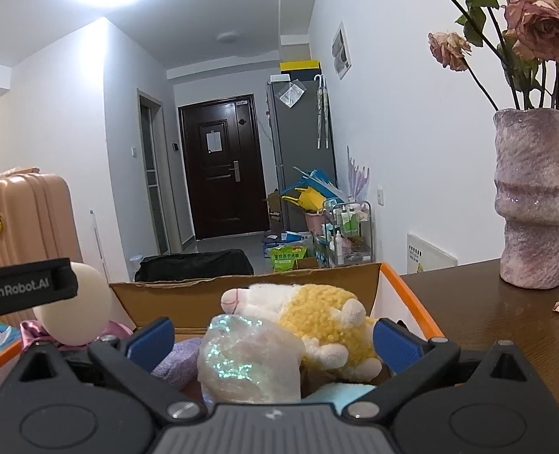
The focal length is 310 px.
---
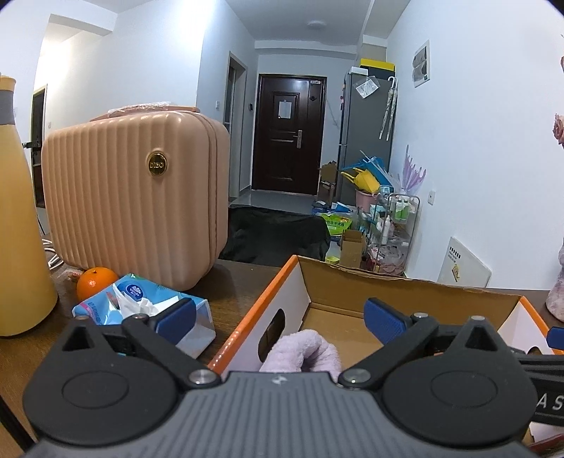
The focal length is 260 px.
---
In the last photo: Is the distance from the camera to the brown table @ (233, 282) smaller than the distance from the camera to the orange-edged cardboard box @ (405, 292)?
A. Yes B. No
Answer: B
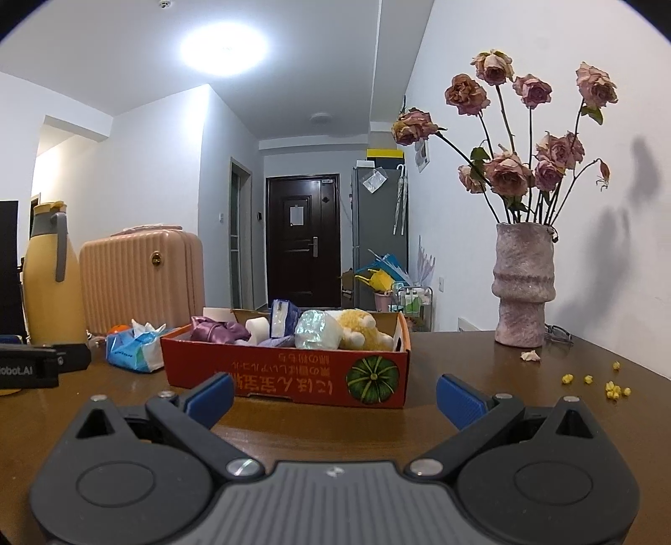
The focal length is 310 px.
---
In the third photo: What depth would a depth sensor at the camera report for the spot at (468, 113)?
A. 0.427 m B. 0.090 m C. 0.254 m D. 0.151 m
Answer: A
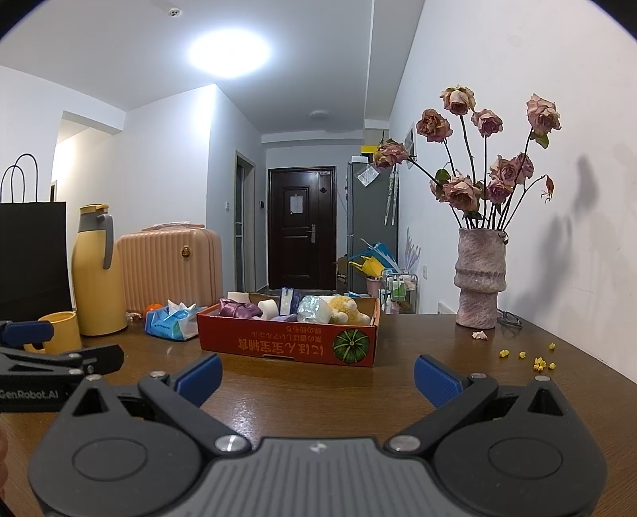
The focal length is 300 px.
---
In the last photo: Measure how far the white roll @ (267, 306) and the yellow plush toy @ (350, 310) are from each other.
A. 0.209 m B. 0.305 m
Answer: A
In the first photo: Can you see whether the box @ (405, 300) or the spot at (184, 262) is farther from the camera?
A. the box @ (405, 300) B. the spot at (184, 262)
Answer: B
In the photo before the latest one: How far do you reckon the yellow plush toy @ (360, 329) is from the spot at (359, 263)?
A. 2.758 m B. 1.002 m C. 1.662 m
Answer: A
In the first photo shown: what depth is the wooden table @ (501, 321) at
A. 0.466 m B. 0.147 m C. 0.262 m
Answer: C
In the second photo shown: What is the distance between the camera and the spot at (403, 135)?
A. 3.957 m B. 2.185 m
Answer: B
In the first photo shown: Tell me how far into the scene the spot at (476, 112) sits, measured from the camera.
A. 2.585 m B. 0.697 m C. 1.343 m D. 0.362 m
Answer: B
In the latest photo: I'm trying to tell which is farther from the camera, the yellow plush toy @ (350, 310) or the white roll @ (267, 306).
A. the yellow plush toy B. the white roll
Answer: B
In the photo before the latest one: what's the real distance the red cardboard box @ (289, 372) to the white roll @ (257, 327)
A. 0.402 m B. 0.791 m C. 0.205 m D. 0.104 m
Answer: C
